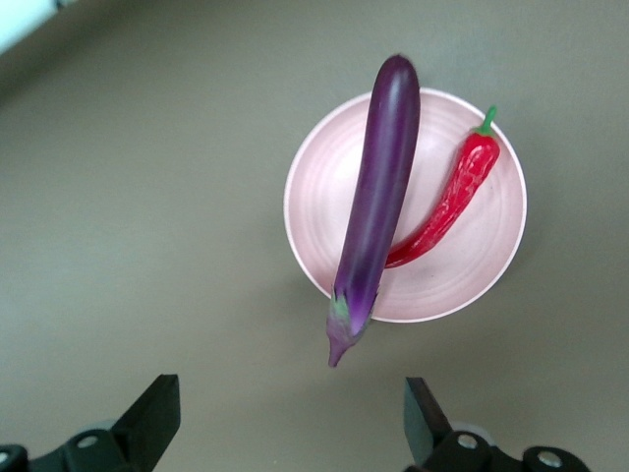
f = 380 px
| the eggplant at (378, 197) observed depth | 27.7 cm |
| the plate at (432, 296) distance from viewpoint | 34.0 cm |
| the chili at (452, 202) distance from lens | 30.3 cm |
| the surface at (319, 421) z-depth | 40.8 cm |
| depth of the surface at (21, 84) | 38.6 cm |
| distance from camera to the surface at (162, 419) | 13.4 cm |
